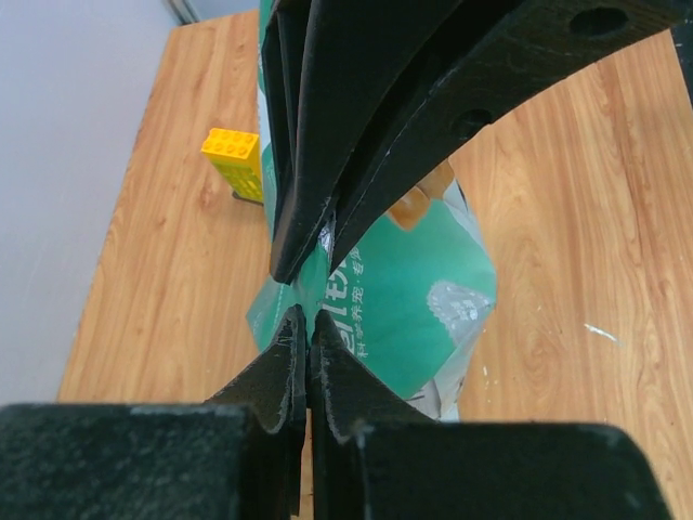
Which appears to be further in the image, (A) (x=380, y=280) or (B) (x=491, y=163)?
(B) (x=491, y=163)

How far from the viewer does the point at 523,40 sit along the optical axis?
0.257 ft

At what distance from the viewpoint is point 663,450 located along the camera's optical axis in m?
0.383

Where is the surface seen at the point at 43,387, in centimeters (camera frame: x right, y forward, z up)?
(-35.8, 52.4, -15.1)

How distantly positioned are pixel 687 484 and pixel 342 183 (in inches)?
16.03

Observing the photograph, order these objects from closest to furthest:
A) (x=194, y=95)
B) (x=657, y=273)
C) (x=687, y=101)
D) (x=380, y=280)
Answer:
1. (x=380, y=280)
2. (x=657, y=273)
3. (x=687, y=101)
4. (x=194, y=95)

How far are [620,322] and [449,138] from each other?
1.315 feet

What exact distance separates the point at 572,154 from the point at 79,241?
0.598 metres

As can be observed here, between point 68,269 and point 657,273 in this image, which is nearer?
point 657,273

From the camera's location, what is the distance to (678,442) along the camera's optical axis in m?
0.383

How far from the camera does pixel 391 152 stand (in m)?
0.107

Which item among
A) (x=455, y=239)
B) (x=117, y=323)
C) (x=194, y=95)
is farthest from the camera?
(x=194, y=95)

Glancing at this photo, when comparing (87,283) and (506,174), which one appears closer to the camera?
(506,174)

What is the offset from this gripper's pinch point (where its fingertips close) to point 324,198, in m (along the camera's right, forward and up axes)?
(0.006, -0.028, 0.035)

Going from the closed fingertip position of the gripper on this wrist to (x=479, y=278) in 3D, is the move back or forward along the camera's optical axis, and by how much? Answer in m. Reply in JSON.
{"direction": "forward", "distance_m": 0.113}

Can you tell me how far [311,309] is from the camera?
5.43 inches

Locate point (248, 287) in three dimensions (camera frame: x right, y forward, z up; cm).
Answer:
(-11.5, 54.0, -3.2)

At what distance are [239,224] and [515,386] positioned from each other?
36.0cm

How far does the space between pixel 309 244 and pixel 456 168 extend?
43.6cm

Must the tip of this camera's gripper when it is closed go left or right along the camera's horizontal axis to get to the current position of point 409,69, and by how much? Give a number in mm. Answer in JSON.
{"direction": "right", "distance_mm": 25}

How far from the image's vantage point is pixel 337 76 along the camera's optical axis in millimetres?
88

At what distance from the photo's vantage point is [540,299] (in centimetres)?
45.5

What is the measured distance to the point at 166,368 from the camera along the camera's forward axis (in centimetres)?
52.1

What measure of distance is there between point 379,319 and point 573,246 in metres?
0.342

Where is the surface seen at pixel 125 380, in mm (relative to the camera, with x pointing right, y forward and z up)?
(-259, 527, -141)

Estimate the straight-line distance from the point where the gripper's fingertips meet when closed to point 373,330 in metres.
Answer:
0.052

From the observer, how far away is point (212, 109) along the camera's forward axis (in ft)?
2.245
